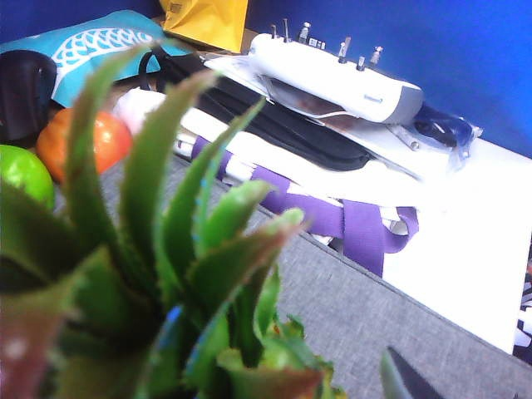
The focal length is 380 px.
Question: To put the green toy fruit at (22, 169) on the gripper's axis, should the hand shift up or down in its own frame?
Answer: Down

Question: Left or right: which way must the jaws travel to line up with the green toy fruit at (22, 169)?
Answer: Left

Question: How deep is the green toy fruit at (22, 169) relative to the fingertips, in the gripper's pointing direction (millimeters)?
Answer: Around 188 millimeters

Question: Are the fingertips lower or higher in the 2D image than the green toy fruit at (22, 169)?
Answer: Lower

